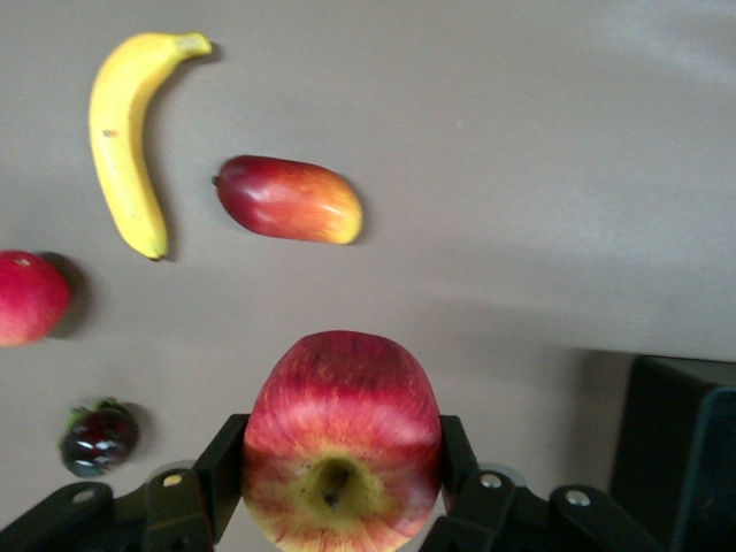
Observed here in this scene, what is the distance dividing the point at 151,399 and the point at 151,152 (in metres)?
0.232

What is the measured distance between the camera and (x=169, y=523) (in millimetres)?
90

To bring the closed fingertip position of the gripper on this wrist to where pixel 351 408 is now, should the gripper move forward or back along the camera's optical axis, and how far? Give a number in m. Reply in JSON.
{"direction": "back", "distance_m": 0.033}

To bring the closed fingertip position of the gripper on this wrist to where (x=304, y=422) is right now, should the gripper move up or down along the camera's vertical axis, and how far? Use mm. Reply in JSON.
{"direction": "up", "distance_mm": 21}

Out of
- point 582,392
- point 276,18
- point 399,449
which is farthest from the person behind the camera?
point 582,392

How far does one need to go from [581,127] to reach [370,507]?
0.377 meters

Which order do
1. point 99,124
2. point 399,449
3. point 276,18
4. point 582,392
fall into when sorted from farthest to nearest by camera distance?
point 582,392, point 276,18, point 99,124, point 399,449

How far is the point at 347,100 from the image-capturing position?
388 mm

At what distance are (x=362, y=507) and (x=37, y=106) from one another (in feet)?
1.458

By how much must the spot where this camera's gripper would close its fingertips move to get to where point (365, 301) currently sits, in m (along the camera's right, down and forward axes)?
(0.004, -0.043, 0.249)

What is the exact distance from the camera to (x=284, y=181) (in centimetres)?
34.4

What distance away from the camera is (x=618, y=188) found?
0.399 meters

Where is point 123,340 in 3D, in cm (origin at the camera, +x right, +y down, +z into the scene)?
(-23.4, 5.7, 41.8)

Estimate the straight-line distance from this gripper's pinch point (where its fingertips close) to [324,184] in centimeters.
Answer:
23.5

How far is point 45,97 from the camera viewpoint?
38.7 cm

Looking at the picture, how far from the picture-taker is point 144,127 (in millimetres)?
391

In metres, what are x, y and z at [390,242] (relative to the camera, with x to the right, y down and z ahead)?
(0.017, -0.035, 0.405)

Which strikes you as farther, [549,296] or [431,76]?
[549,296]

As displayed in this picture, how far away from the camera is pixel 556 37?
38.1cm

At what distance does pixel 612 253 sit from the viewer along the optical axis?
40.8 cm

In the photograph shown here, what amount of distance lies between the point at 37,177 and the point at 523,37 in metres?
0.447

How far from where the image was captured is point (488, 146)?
0.394 metres

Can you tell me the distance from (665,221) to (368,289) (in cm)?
27.8

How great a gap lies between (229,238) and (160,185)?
77 mm

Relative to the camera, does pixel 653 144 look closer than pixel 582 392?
Yes

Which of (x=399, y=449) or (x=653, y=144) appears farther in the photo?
(x=653, y=144)

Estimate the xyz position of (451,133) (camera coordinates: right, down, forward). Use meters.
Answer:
(0.070, -0.130, 0.392)
